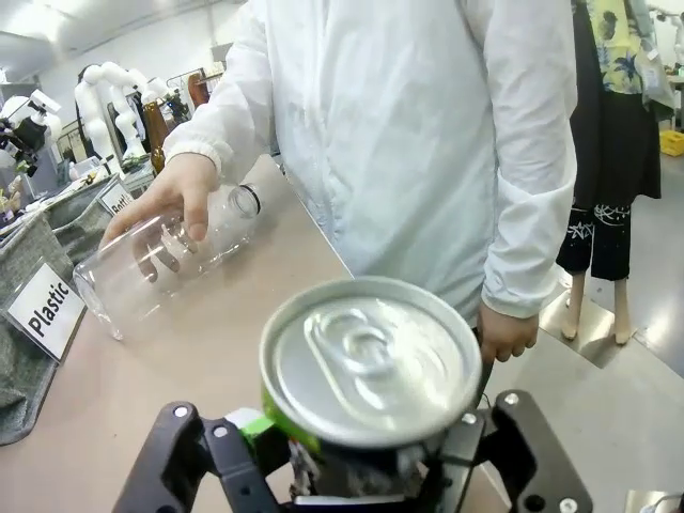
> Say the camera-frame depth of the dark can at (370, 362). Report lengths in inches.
about 3.6 inches
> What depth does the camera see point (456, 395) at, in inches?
about 3.3 inches
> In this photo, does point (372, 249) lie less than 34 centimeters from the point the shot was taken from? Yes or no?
no
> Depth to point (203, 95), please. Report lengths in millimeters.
about 4508 millimeters
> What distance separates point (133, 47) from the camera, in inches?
about 159.9 inches
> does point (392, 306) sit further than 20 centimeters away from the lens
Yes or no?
no
